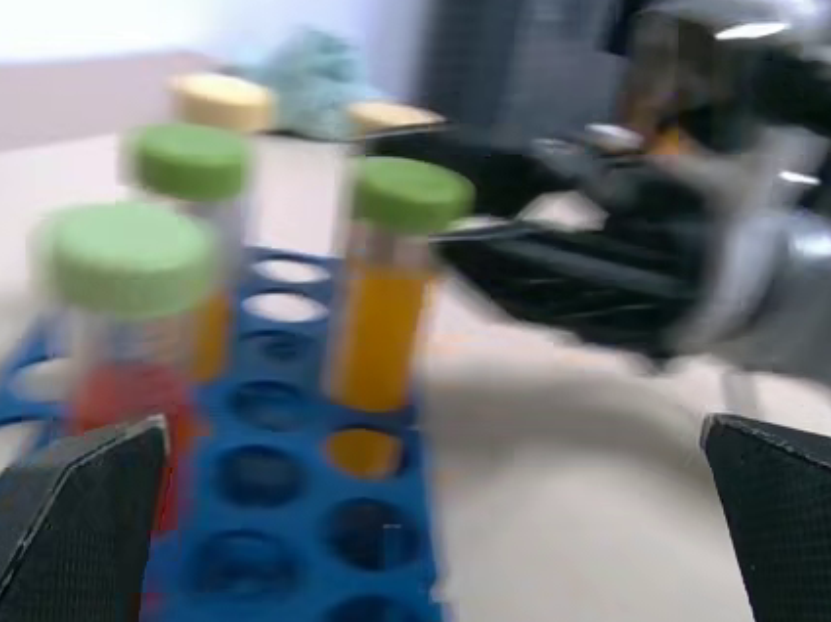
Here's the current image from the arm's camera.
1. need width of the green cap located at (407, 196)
It's about 3.4 centimetres across.
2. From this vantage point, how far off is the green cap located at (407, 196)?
About 21.1 centimetres.
